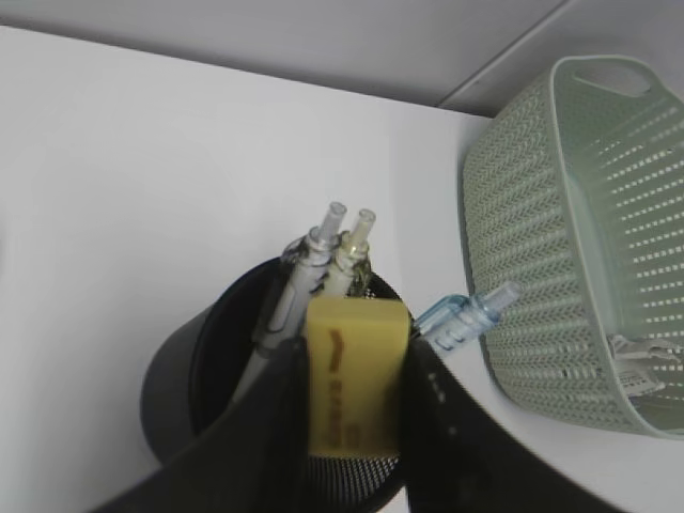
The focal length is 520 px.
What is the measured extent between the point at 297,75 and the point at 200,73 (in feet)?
0.203

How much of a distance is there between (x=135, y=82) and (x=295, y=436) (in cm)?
22.9

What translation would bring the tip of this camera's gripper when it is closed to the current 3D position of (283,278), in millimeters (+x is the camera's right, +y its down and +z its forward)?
(-22, -22, 52)

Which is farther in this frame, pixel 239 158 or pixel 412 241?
pixel 412 241

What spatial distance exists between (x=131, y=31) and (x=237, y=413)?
0.244 m

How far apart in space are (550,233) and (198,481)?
0.230 metres

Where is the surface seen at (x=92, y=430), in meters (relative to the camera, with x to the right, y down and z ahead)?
(-0.100, 0.077, 0.213)

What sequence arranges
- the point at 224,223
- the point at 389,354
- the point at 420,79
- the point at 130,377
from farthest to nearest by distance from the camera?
the point at 420,79 → the point at 224,223 → the point at 130,377 → the point at 389,354

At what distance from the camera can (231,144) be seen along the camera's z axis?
0.282 meters

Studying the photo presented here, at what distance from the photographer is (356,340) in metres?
0.108

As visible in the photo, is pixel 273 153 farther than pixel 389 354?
Yes

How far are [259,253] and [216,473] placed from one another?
20.3 centimetres

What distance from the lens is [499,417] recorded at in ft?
1.011

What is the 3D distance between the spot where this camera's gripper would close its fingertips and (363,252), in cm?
6.1

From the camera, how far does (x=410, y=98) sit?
366 mm

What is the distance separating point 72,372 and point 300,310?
0.109 meters

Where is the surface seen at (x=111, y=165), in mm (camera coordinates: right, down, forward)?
(-109, -34, 250)

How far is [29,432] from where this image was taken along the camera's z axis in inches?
8.01

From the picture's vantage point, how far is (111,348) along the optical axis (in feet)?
0.739

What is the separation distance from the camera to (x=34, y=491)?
0.651 feet

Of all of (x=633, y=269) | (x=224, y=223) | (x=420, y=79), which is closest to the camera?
(x=224, y=223)

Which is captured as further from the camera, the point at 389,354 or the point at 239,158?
the point at 239,158

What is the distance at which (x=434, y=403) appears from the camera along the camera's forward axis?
0.089 m

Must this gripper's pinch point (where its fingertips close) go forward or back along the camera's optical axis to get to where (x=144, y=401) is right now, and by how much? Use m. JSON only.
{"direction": "forward", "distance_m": 0.099}

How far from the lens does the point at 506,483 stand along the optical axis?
0.067m

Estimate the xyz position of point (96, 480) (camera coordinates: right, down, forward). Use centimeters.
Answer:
(-9.7, 9.5, 20.9)

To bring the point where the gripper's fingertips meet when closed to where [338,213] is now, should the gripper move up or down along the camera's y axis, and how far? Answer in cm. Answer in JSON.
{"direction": "up", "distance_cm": 4.3}
